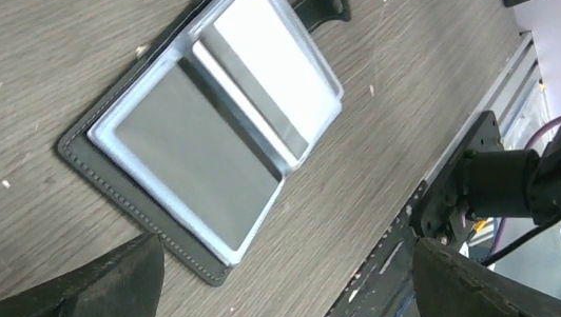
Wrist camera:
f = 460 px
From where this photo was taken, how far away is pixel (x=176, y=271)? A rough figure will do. 22cm
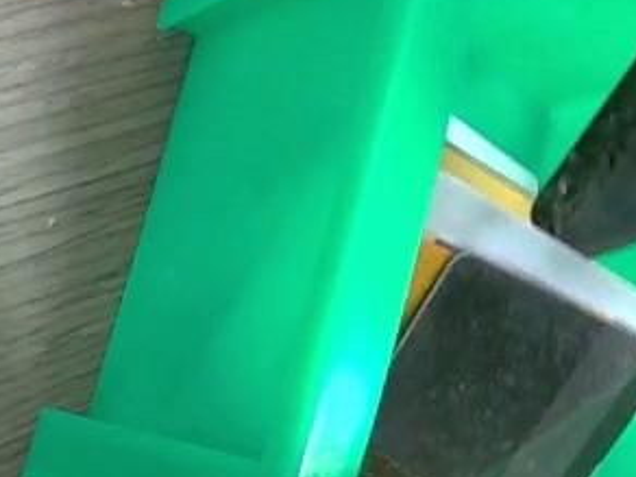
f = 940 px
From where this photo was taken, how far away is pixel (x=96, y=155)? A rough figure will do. 18cm
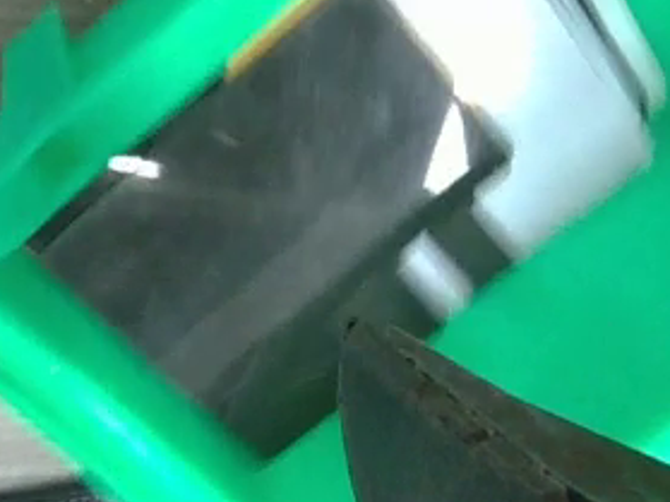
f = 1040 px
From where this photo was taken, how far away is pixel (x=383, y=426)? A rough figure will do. 13cm
